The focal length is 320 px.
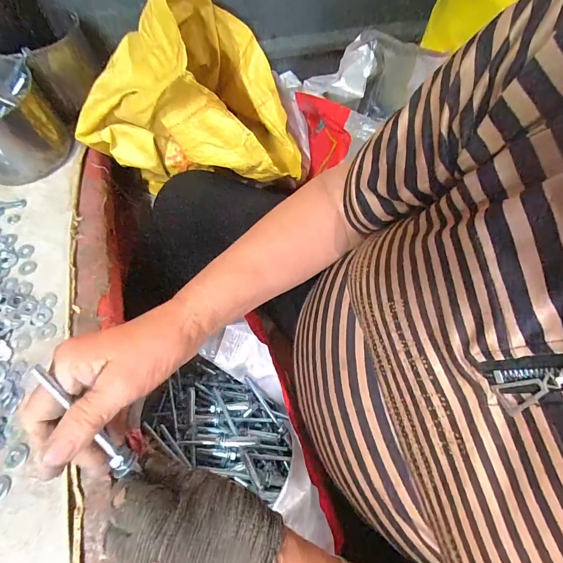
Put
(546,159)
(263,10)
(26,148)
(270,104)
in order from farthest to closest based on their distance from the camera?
(263,10), (270,104), (26,148), (546,159)

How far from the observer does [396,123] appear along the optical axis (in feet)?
0.791

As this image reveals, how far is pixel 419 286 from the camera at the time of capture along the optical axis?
0.664ft

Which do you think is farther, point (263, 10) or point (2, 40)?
point (263, 10)

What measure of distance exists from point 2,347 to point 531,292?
44.7 cm

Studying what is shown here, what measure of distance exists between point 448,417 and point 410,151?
0.178 metres

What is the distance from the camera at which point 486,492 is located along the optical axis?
178mm

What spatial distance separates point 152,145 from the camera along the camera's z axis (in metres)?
0.441

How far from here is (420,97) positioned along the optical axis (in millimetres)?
231

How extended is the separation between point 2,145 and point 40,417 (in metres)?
0.356

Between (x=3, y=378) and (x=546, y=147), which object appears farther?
(x=3, y=378)

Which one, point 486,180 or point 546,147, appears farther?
point 486,180

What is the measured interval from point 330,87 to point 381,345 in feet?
2.019

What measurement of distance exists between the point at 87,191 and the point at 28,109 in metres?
0.108

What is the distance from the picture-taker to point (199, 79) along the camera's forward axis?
486 mm

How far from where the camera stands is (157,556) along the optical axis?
0.192 metres

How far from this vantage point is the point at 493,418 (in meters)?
0.176

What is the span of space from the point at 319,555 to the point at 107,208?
0.431 m

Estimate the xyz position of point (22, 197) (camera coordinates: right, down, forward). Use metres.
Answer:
(-0.336, -0.111, 0.410)

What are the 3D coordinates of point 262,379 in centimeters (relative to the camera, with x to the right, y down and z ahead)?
(-2.9, 14.5, 49.0)

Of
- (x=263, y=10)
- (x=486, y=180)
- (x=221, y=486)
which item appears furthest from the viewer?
(x=263, y=10)

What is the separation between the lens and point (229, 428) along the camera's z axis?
466 millimetres

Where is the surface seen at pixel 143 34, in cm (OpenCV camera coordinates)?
(-14.9, -26.7, 32.9)
